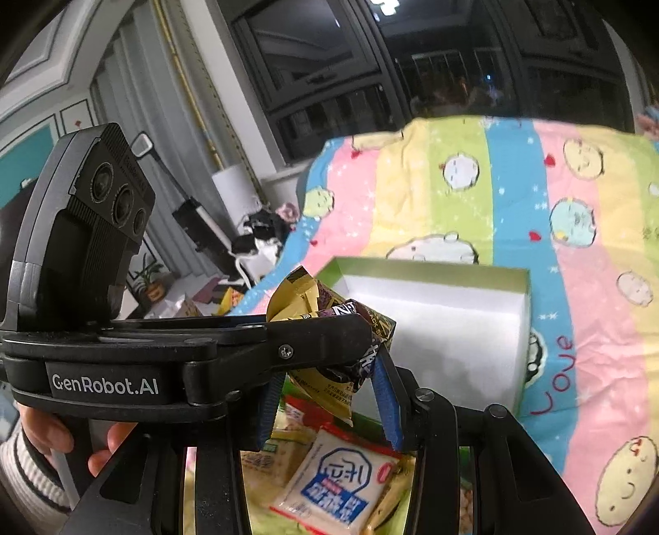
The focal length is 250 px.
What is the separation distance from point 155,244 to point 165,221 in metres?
0.43

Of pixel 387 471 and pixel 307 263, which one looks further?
pixel 307 263

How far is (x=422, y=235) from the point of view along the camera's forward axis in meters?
0.46

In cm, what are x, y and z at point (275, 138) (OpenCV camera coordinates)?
(-27.5, -75.6, 117.4)

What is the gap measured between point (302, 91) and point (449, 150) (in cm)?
92.3

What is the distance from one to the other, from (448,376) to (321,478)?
0.16 metres

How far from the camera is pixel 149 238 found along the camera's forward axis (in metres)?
1.89

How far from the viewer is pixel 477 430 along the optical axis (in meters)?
0.06

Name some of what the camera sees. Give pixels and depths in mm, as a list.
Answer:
- packet (299, 300): 115 mm

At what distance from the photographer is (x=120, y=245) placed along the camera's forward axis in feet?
0.31

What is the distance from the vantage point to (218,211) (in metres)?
1.37

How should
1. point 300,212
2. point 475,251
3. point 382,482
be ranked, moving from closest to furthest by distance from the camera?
point 382,482
point 475,251
point 300,212

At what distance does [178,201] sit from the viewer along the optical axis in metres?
1.46

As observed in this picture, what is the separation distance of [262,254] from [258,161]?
2.656ft

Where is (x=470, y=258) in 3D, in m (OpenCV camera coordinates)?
(0.232, -0.037, 0.366)

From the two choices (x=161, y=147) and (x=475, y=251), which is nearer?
(x=475, y=251)

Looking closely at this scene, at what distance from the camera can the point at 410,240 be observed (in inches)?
18.33

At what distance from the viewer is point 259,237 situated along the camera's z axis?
0.64m
